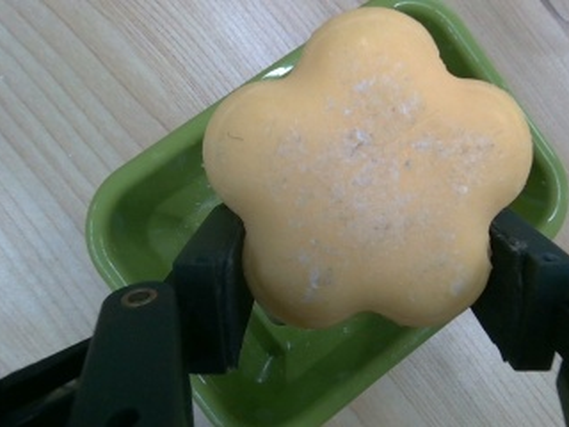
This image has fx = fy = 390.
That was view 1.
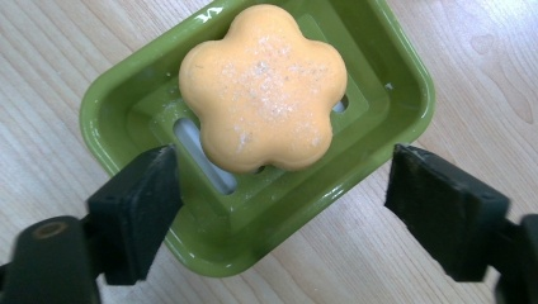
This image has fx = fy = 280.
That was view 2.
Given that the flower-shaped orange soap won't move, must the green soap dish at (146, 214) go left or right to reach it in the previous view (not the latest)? Right.
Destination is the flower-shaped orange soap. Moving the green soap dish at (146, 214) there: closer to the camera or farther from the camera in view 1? Closer.
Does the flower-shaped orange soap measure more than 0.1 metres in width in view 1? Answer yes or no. No.
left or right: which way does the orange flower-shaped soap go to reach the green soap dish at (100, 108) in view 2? Left.
